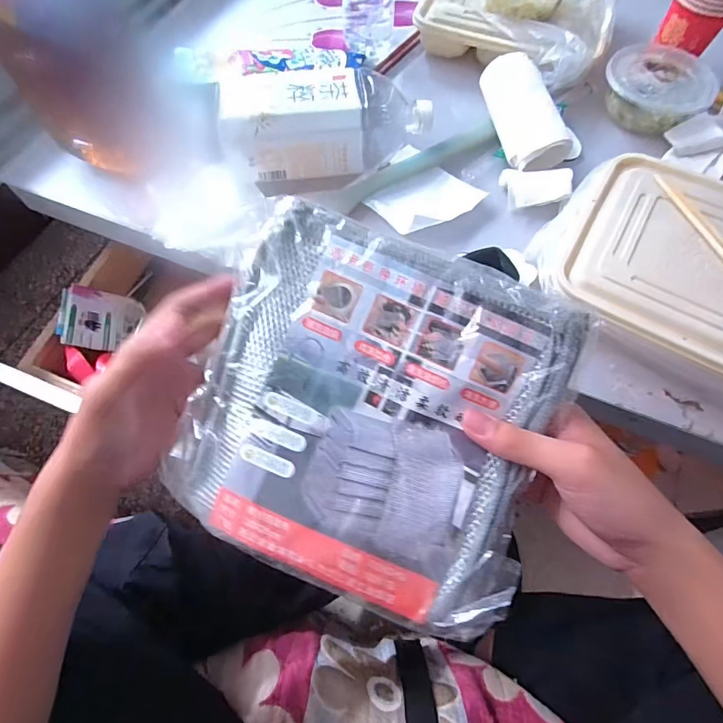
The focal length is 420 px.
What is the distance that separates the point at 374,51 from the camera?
1.731 feet

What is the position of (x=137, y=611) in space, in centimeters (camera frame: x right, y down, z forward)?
(-17.4, 19.4, 33.0)

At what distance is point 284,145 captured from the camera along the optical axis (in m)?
0.397

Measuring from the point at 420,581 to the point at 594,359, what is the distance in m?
0.236

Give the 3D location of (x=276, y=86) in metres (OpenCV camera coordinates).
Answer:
(-0.081, -0.262, 0.405)

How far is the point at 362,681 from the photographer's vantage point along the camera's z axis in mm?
410

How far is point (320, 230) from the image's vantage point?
0.252m

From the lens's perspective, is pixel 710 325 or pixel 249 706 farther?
pixel 249 706

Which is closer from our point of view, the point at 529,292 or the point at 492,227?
the point at 529,292

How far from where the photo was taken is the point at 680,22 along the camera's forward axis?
1.525ft

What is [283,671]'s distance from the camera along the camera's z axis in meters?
0.399

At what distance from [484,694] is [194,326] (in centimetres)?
44.1

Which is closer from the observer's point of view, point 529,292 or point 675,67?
point 529,292

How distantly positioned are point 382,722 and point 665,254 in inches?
18.79

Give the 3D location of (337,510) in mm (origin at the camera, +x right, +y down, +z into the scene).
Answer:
(-14, 86, 243)

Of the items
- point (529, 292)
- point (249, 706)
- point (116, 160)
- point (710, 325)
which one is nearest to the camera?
point (529, 292)

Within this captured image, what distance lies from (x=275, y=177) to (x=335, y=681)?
1.612 ft

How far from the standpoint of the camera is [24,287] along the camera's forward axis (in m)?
0.848

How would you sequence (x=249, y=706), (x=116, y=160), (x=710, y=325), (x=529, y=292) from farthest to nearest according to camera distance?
(x=116, y=160), (x=249, y=706), (x=710, y=325), (x=529, y=292)

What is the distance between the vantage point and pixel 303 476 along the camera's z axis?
0.245 meters

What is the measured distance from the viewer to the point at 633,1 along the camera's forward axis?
59.3 centimetres

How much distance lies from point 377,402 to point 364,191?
26.8 centimetres

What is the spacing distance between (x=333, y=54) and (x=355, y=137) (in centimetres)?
15.2
